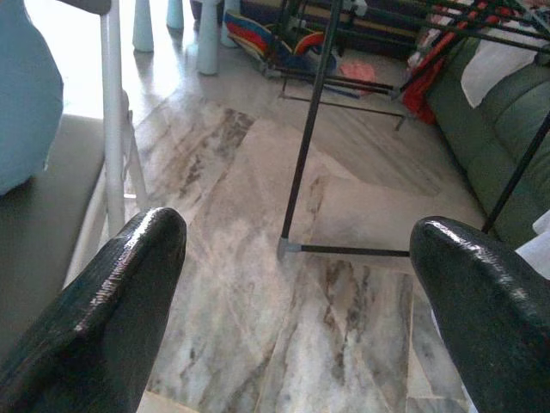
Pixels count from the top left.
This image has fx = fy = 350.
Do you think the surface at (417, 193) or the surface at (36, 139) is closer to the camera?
surface at (36, 139)

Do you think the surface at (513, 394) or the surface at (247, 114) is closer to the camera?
surface at (513, 394)

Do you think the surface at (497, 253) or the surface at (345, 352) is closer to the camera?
surface at (497, 253)

